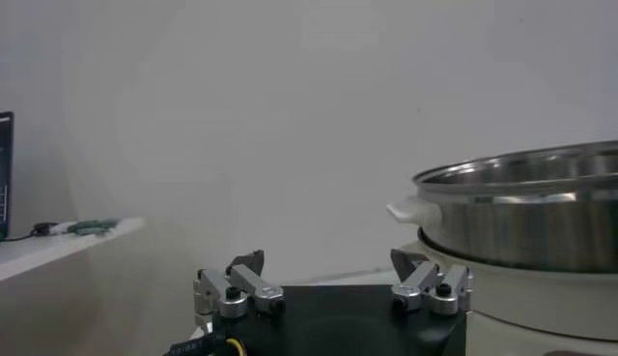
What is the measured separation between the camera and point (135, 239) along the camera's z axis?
0.721 metres

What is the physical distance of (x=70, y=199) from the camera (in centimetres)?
72.4

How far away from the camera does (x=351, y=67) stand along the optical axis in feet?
2.156

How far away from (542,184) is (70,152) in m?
0.870

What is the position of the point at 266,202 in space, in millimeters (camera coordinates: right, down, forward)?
(-101, 47, 696)

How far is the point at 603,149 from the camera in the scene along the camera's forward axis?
420 mm

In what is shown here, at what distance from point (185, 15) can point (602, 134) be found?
89.6cm

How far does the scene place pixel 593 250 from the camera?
0.243 meters

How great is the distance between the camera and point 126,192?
0.714 metres

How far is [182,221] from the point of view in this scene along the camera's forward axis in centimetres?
71.2

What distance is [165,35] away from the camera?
675 millimetres

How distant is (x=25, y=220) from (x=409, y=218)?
86.5 centimetres

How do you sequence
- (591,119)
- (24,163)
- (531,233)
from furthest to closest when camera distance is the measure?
(24,163) > (591,119) > (531,233)

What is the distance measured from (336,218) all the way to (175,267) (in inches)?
15.22

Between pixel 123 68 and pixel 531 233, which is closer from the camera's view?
pixel 531 233

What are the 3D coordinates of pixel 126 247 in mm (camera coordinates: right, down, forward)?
(-428, 152, 724)

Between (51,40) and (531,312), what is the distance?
0.969 m

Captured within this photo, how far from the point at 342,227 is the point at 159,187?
417mm

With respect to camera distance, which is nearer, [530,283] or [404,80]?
[530,283]

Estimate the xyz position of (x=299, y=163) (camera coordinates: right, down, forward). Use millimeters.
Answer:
(-26, -38, 683)

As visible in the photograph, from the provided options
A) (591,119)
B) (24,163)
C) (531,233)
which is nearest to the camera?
(531,233)

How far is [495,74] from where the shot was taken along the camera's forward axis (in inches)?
25.22
